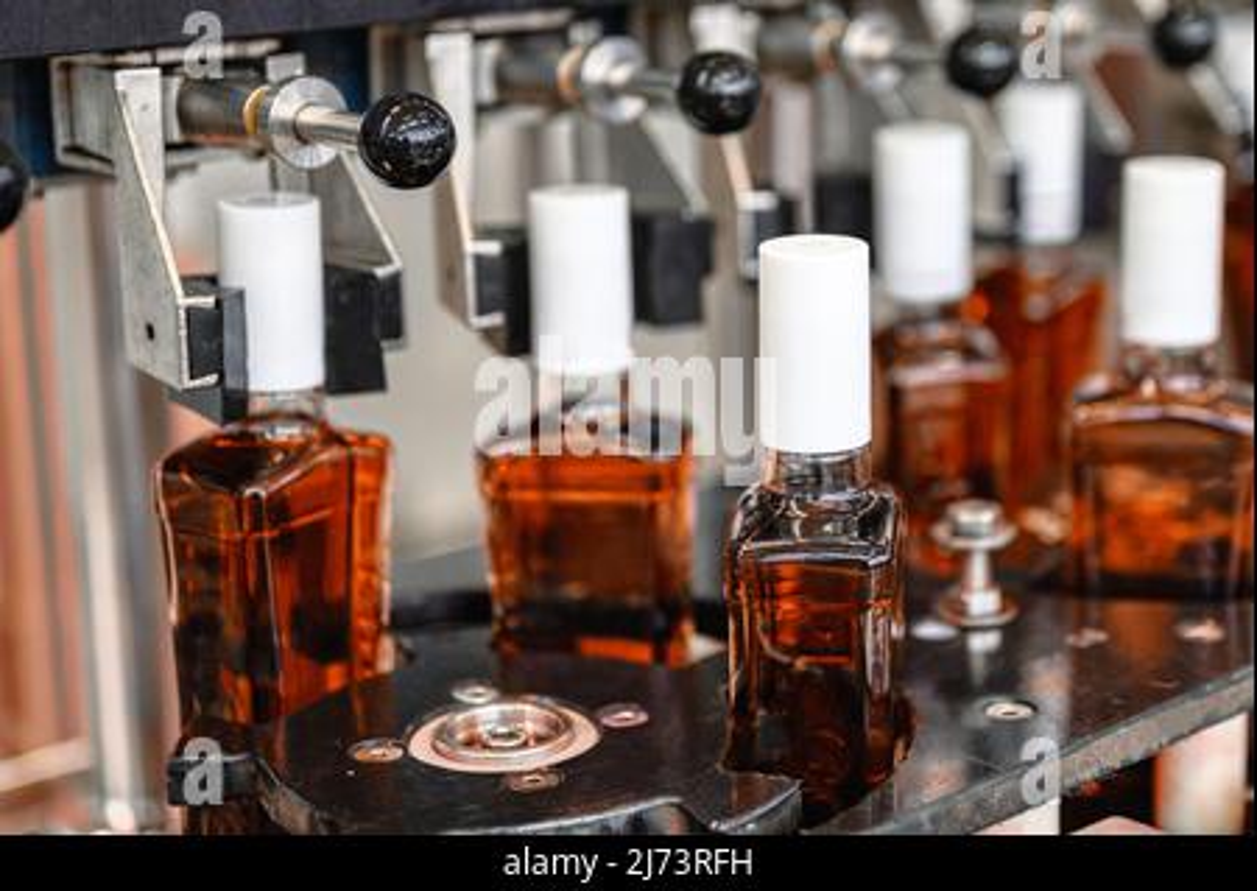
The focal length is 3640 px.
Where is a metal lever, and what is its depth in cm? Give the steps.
Position in the image: (322, 127)
Opposite edges: (177, 101), (453, 149)
Apparent span = √((453 - 177)² + (149 - 101)²) = 280 px
Physical span ≈ 7.9 cm
Distance from the camera = focal length · physical span / apparent span = 3640 · 7.9 / 280 = 102.7 cm
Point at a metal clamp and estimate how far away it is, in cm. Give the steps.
Position in the image: (194, 132)
Opposite edges: (96, 57), (381, 386)
Apparent span = √((381 - 96)² + (386 - 57)²) = 435 px
Physical span ≈ 12.7 cm
Distance from the camera = focal length · physical span / apparent span = 3640 · 12.7 / 435 = 106.3 cm
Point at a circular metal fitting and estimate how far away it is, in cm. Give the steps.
Position in the image: (504, 735)
Opposite edges: (412, 744), (596, 730)
Apparent span = √((596 - 412)² + (744 - 730)²) = 185 px
Physical span ≈ 5.5 cm
Distance from the camera = focal length · physical span / apparent span = 3640 · 5.5 / 185 = 108.2 cm
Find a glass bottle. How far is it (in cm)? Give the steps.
Position in the image: (272, 512)
Opposite edges: (261, 825), (289, 199)
Apparent span = √((289 - 261)² + (825 - 199)²) = 627 px
Physical span ≈ 18.8 cm
Distance from the camera = focal length · physical span / apparent span = 3640 · 18.8 / 627 = 109.1 cm
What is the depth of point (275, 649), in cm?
109.7
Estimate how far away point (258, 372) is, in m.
1.08
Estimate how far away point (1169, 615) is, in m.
1.19
